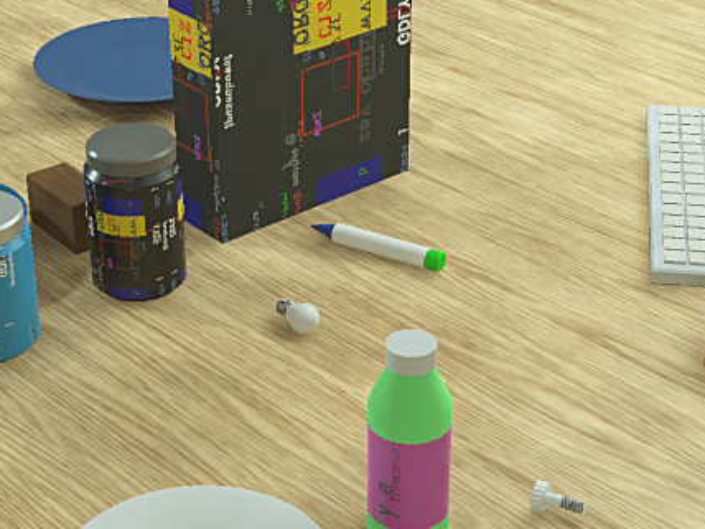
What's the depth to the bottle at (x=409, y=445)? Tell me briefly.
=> Roughly 1.02 m.
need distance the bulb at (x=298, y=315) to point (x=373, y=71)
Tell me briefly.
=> 0.26 m or so.
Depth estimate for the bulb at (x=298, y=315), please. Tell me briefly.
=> It's about 1.26 m away.
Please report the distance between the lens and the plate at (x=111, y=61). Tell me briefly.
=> Estimated at 1.69 m.
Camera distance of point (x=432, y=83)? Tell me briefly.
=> 1.66 m.
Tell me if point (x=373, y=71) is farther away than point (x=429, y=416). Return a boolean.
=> true
